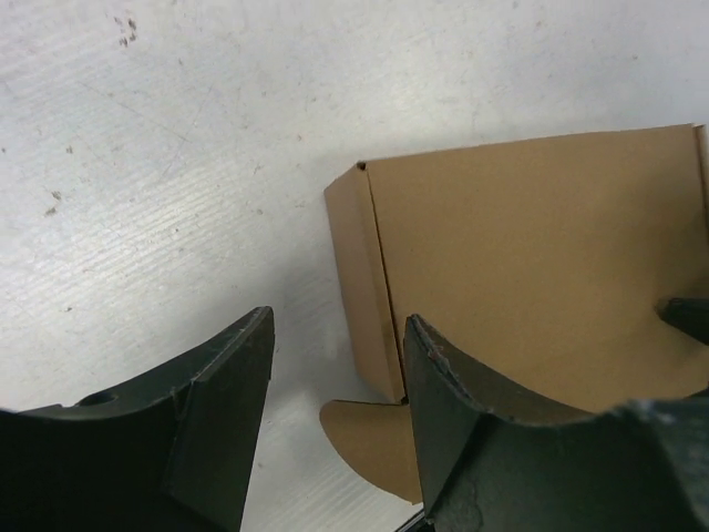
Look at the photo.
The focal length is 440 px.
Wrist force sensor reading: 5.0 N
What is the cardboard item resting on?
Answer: It is resting on a pale, scuffed surface.
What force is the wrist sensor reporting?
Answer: The wrist sensor is reporting 5.0 N.
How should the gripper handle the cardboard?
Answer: Gently, without crushing or bending it.
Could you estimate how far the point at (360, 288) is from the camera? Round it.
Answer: approx. 7in
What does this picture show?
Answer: A brown cardboard box with a flap sticking out lies on a scuffed, pale surface, with dark gripper fingers in the foreground.
